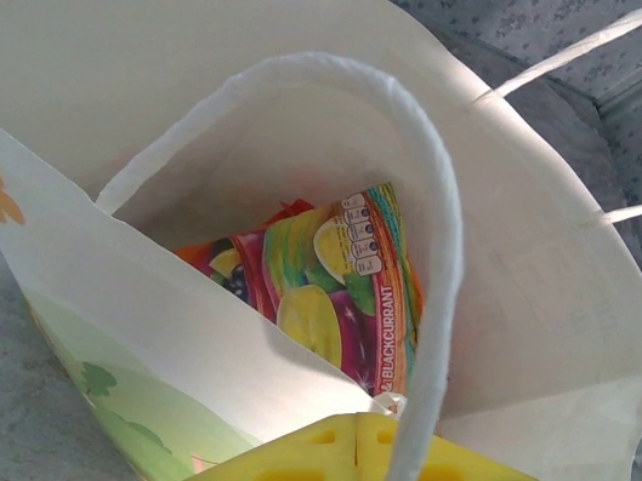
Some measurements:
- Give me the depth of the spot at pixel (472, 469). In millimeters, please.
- Approx. 65 mm
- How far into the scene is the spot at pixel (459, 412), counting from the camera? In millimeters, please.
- Approx. 265 mm
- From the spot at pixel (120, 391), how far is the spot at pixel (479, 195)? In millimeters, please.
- Approx. 170 mm
